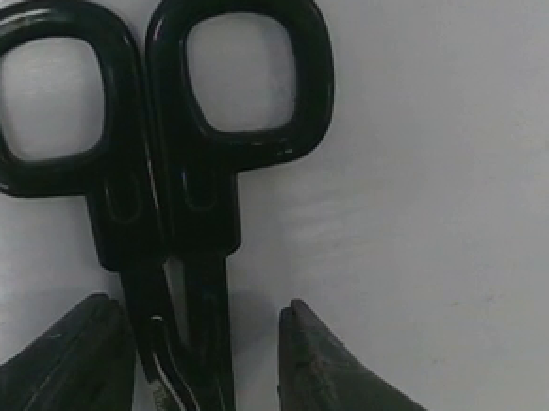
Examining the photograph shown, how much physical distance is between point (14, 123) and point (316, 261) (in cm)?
5.9

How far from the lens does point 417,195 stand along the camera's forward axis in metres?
0.15

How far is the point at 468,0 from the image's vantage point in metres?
0.14

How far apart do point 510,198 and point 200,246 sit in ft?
0.19

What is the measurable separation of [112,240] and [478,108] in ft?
0.23

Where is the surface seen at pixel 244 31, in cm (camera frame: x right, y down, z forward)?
(-0.5, -2.9, 13.9)

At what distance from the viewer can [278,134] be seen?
142mm

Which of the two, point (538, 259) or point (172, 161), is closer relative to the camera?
point (172, 161)

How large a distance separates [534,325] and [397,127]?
0.166ft

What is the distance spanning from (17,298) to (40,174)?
25 mm

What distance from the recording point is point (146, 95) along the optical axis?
13.7 cm

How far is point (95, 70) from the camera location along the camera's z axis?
0.14 metres

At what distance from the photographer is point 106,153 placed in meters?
0.14

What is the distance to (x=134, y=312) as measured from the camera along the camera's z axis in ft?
0.48

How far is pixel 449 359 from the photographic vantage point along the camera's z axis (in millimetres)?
163

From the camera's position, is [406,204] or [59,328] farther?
[406,204]

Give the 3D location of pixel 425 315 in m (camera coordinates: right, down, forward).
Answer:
(0.029, 0.021, 0.160)

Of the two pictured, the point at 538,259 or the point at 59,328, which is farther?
the point at 538,259

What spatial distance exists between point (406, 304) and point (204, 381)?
4.1 centimetres

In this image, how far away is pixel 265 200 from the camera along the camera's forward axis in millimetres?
148

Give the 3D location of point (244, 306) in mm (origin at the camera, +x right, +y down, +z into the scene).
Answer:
(-6, 19, 153)
